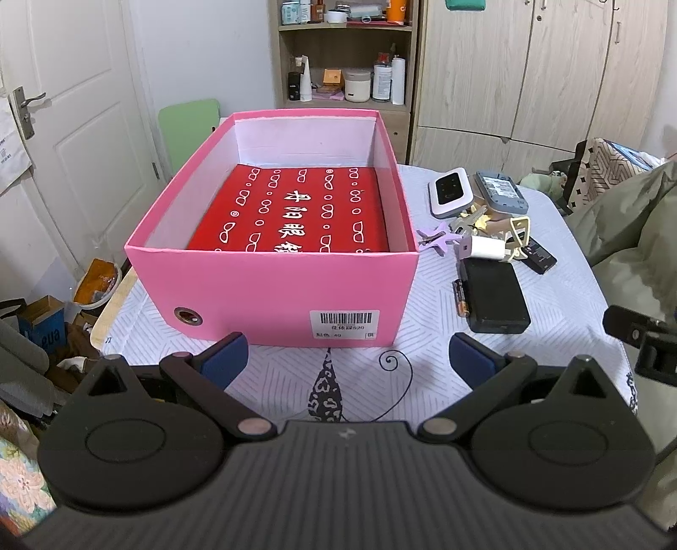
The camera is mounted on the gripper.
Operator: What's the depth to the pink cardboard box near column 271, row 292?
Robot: Approximately 8.2 inches
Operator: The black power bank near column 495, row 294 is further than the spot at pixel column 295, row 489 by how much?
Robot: Approximately 9.5 inches
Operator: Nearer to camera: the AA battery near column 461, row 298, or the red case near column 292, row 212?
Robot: The AA battery
